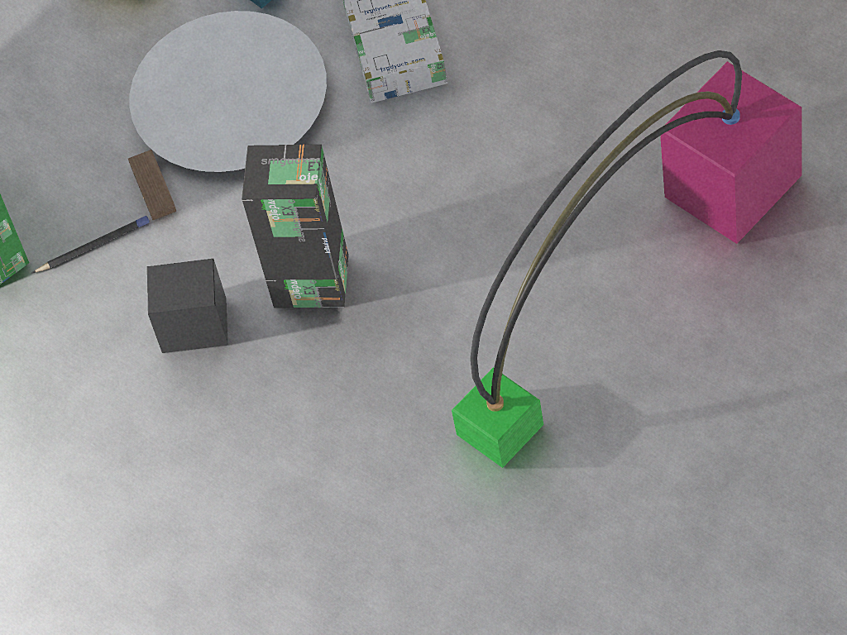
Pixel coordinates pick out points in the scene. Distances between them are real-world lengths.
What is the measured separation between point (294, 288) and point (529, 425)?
0.951 feet

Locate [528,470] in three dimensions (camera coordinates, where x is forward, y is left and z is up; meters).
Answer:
(2.764, -0.102, -0.149)

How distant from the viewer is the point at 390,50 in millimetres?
3007

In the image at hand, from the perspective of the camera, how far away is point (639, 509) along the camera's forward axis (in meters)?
2.727

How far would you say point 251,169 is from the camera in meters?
2.746

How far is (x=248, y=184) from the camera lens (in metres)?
2.737

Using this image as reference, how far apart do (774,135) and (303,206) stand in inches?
18.62

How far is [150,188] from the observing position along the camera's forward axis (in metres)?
2.976

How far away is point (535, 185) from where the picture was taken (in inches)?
115.85

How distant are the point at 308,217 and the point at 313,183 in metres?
0.040

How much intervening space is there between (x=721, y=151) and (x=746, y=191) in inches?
2.15

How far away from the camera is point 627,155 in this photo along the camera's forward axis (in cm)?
265.2

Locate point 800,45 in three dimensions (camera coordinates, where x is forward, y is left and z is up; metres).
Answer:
(3.000, -0.400, 0.289)

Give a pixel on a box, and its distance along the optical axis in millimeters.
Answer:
[295,225], 2764 millimeters

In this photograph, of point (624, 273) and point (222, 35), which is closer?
point (624, 273)

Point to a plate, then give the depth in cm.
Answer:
[227, 89], 305.0 cm

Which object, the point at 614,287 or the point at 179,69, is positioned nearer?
the point at 614,287

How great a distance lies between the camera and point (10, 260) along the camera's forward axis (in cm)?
293.7
